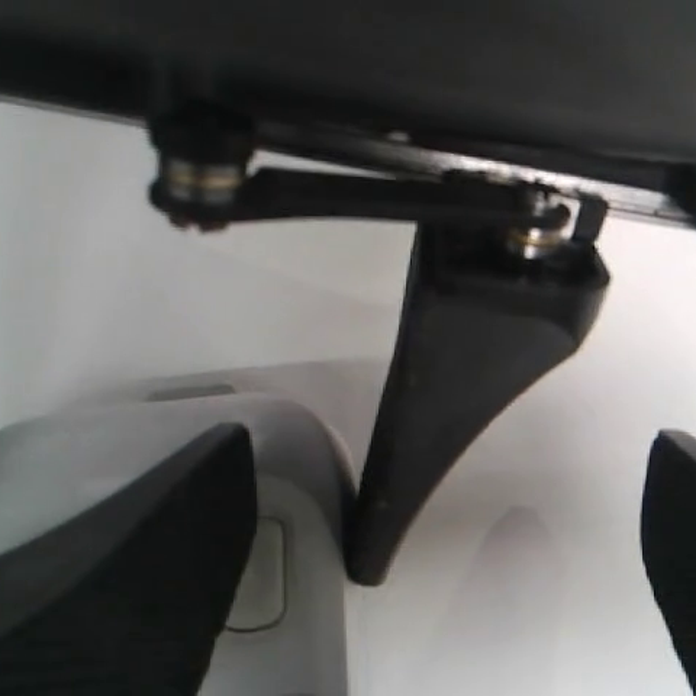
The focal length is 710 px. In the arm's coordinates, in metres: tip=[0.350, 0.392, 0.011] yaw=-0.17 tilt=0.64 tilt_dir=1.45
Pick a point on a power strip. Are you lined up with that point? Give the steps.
Power strip: at (305, 582)
Spot straight below the gripper: (450, 518)
Error right in the image ≈ -0.023 m
Error up in the image ≈ -0.010 m
Image right, in the arm's axes = (cos(yaw), sin(yaw)) = (cos(-0.17), sin(-0.17)) = (0.986, -0.169)
Image up, in the arm's axes = (-sin(yaw), cos(yaw)) = (0.169, 0.986)
Move = error right * image right + error up * image up = -0.023 * (0.986, -0.169) + (-0.010) * (0.169, 0.986) = (-0.024, -0.006) m
New position = tip + move = (0.350, 0.392) + (-0.024, -0.006) = (0.326, 0.386) m
Distance to move = sqrt((-0.024)^2 + (-0.006)^2) = 0.025 m
Lined up (within 0.02 m)? 0.025 >= 0.02, so no
